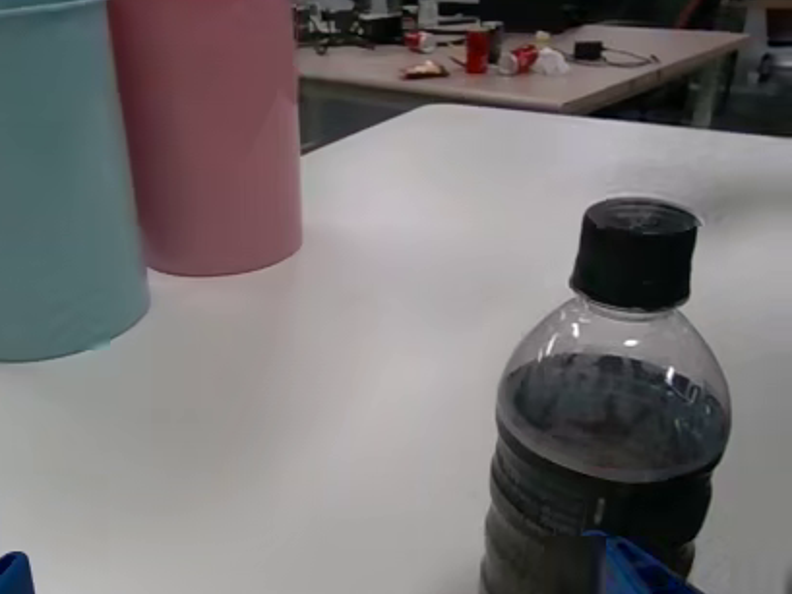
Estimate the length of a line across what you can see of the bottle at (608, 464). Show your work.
Actual size ≈ 6.4 cm
Endpoints: (497, 432), (711, 494)
Size in pixels = √((711 − 497)² + (494 − 432)²) = 223 px
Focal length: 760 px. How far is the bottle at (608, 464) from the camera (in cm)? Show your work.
Distance from the camera = focal length × actual size ÷ size in pixels = 760 × 6.4 ÷ 223 = 21.8 cm
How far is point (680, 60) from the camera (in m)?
1.86
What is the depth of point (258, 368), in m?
0.50
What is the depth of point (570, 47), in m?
2.13
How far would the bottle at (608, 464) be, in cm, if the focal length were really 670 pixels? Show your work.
Distance from the camera = focal length × actual size ÷ size in pixels = 670 × 6.4 ÷ 223 = 19.2 cm
